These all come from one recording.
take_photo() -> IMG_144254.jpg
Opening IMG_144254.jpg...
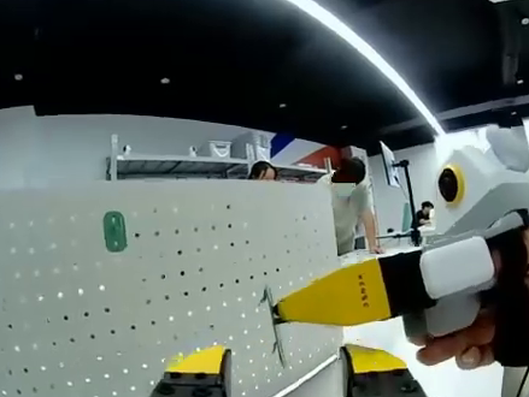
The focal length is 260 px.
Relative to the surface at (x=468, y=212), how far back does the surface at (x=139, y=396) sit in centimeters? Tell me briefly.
by 9.2 cm
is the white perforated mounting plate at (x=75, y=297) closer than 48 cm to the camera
Yes.
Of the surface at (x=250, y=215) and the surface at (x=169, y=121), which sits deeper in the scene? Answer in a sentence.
The surface at (x=169, y=121), it's more distant.
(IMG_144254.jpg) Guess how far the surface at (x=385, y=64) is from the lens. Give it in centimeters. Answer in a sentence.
That's 226.3 cm.
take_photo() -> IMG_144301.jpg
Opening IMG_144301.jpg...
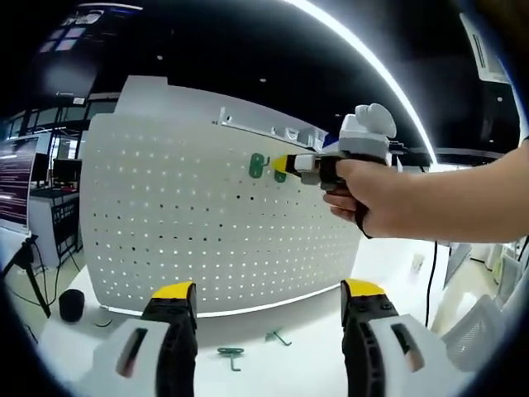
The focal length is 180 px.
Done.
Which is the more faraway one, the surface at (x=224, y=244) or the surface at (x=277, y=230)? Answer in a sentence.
That's the surface at (x=277, y=230).
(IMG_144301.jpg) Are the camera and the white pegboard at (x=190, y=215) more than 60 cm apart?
No.
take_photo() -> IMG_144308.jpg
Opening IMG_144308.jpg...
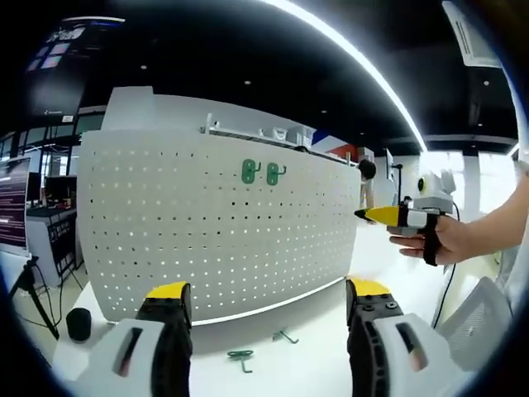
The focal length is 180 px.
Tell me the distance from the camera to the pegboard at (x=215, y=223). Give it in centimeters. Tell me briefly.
Estimated at 29.0 cm.
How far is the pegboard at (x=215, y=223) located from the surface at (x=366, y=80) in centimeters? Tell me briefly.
Approximately 299.2 cm.
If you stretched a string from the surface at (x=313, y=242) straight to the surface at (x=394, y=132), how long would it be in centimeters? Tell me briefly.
Straight line: 466.8 cm.
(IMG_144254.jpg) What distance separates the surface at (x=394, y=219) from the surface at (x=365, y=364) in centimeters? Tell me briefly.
Looks like 545.2 cm.
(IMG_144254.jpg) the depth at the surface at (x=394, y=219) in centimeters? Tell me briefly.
481.1 cm from the camera.
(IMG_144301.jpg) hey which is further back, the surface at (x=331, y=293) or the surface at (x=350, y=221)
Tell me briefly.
Farther: the surface at (x=331, y=293)
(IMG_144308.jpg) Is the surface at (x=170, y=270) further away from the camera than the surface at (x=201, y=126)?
No.
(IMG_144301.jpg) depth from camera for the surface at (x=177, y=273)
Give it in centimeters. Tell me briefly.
Roughly 26.2 cm.
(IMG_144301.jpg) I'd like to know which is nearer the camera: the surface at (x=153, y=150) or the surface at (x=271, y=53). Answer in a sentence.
The surface at (x=153, y=150) is closest.
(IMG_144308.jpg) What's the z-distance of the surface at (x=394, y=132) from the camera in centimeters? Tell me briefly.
333.9 cm from the camera.
